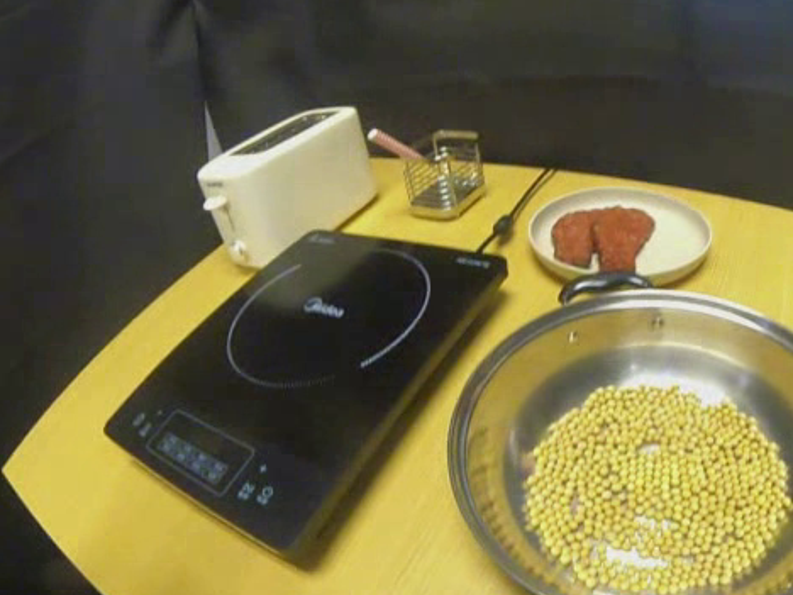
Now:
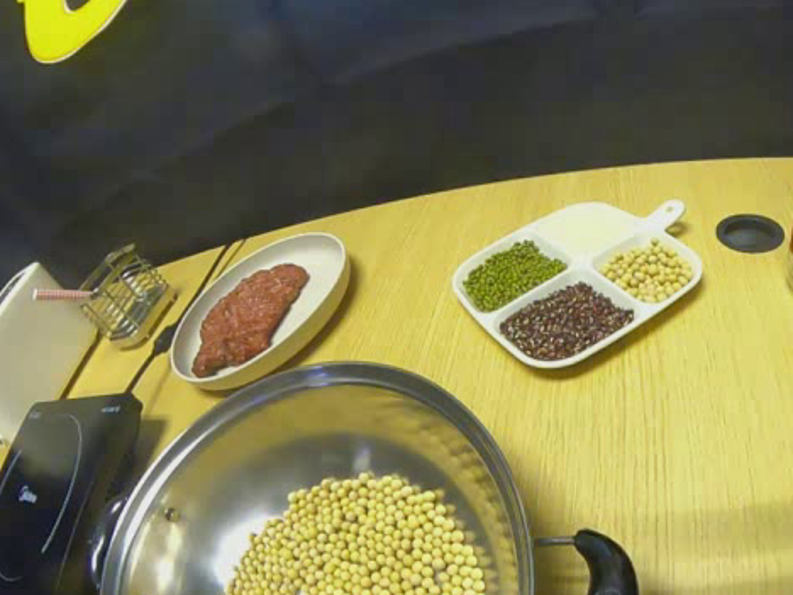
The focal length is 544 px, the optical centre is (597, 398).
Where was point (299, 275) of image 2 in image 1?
[648, 221]
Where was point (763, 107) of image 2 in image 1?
out of view
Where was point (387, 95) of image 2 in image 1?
[752, 114]
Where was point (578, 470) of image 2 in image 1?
out of view
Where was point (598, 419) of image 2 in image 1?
out of view
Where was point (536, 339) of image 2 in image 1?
out of view
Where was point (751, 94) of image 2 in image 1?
out of view
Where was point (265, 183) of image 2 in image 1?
[601, 136]
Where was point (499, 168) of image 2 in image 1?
out of view
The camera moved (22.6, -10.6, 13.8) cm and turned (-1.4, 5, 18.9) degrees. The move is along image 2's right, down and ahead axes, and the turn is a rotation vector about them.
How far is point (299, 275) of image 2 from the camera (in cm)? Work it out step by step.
Match in image 1: (648, 221)
Lens distortion: too large to triangulate
Depth by eye ≈ 47.6 cm
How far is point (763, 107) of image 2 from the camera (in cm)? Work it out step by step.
Match in image 1: out of view, so can't triangulate
Depth by eye ≈ 46.3 cm
